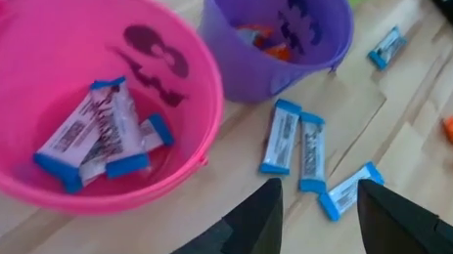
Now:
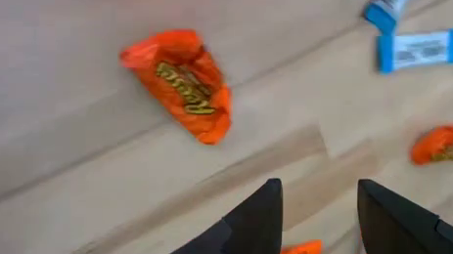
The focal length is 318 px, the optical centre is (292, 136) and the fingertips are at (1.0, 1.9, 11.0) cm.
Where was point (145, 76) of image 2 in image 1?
out of view
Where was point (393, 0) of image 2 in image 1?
[315, 169]
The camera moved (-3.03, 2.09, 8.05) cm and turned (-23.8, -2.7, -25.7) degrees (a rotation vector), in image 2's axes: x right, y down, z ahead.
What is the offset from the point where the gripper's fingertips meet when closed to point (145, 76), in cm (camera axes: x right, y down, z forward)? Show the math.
Match in image 1: out of view, so can't triangulate
Estimated depth ≈ 19.8 cm
Right of the camera = (x - centre x) * depth / focal length = (145 - 292) * 19.8 / 318 = -9.2 cm
Down from the camera = (y - centre y) * depth / focal length = (76 - 136) * 19.8 / 318 = -3.7 cm
Offset = (right, down, depth) - fingertips = (-9.2, -3.7, 19.8) - (1.0, 1.9, 11.0) = (-10.2, -5.6, 8.8) cm
Between the fingers? no
